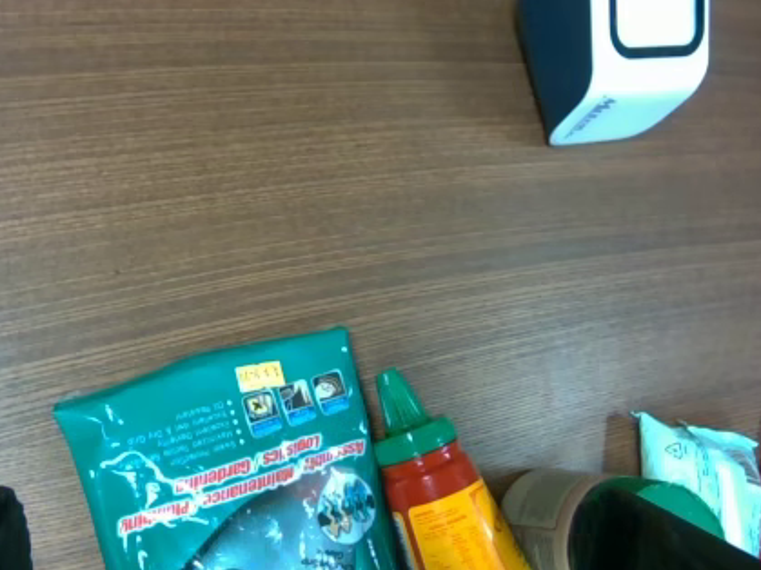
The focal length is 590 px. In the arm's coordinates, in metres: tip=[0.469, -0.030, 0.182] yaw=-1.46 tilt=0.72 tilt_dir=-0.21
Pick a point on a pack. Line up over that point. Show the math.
Pack: pixel (222, 451)
Spot straight below the gripper: (201, 468)
Gap right in the image ≈ 0.009 m
Gap up in the image ≈ 0.007 m
Image right, in the arm's axes = (cos(yaw), sin(yaw)) = (cos(-1.46), sin(-1.46)) = (0.111, -0.994)
Image up, in the arm's axes = (-sin(yaw), cos(yaw)) = (0.994, 0.111)
Move = gap right · image right + gap up · image up = 0.009 · (0.111, -0.994) + 0.007 · (0.994, 0.111) = (0.008, -0.008) m
Target = tip + move = (0.469, -0.030) + (0.008, -0.008) = (0.477, -0.038) m
Length of the move = √(0.008² + (-0.008)²) = 0.011 m
Lined up before the move (within 0.02 m)? 0.011 < 0.02, so yes
